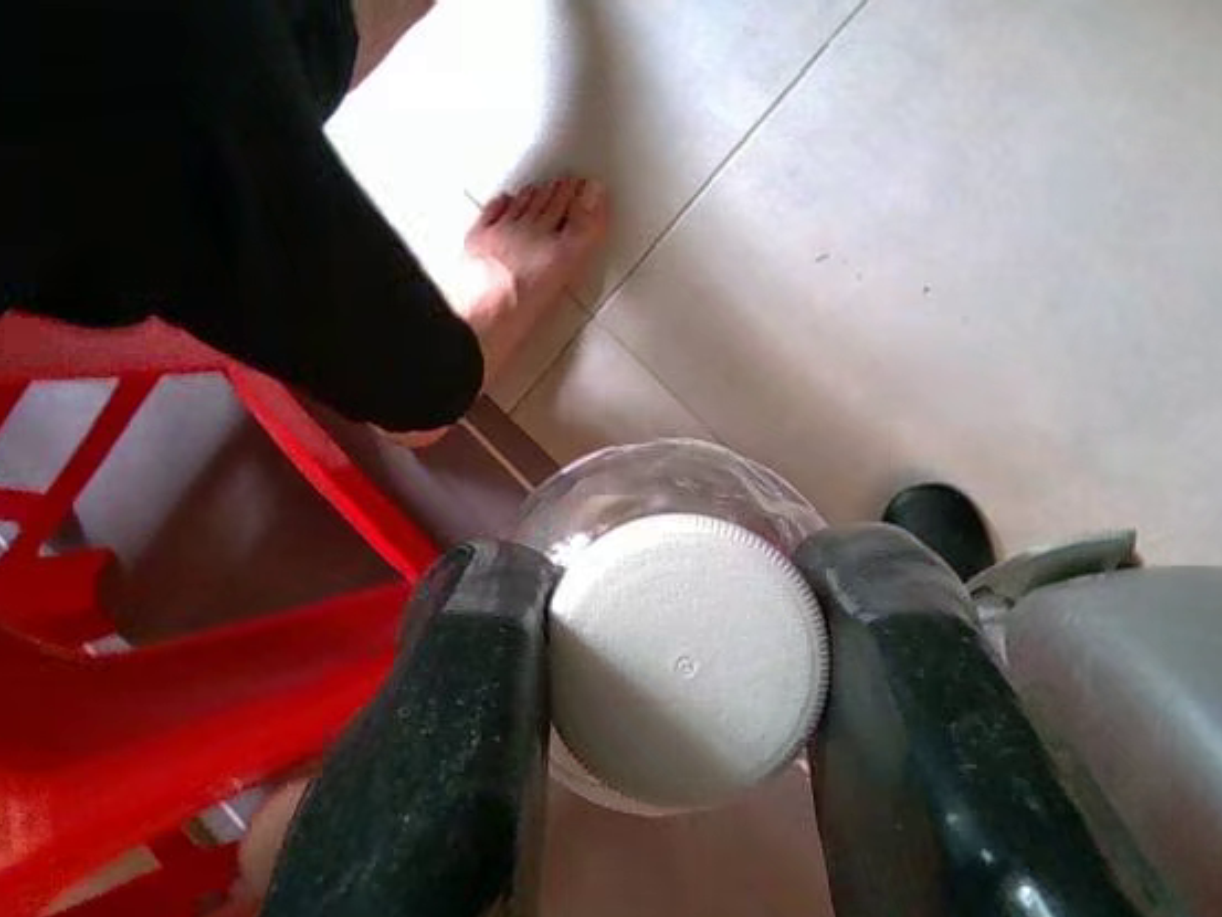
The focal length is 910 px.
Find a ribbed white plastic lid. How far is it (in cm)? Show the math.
Position in the image: (690, 652)
Opposite edges: (689, 515), (689, 807)
Apparent span = 807 − 515 = 292 px
Physical span ≈ 2.8 cm
Depth = focal length × physical span / apparent span = 910 × 2.8 / 292 = 8.7 cm
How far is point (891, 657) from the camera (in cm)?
7.1
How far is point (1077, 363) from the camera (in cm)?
59.5
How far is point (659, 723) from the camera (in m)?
0.086
